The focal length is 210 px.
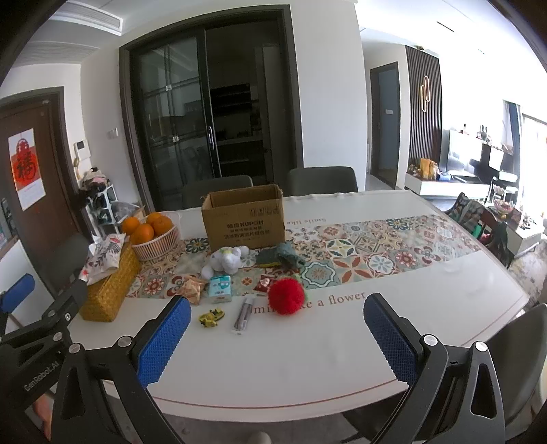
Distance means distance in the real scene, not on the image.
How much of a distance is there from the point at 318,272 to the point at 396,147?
3.27 meters

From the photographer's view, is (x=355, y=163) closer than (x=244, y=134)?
Yes

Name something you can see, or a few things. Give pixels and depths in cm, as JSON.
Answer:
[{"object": "red pompom", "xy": [285, 295], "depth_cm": 41.4}]

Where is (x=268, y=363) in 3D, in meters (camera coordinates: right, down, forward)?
(-0.015, 0.231, 0.330)

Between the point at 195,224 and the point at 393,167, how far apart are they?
341.7cm

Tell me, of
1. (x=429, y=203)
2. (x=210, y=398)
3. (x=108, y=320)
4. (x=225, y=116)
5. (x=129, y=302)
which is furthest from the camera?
(x=225, y=116)

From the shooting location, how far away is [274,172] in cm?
196.8

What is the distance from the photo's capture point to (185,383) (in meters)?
0.29

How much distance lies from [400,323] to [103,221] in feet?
7.65

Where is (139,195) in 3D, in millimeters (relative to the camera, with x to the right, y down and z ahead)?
(-1336, -385, 1722)

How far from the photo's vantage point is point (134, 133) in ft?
4.72

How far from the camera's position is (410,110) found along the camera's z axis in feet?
6.77

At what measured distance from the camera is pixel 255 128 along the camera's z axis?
3.30 m

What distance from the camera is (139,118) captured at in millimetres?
1422

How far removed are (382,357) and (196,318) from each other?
0.40 metres

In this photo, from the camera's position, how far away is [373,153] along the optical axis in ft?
11.73

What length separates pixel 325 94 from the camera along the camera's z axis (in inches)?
54.87

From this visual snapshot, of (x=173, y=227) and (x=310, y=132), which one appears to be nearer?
(x=173, y=227)
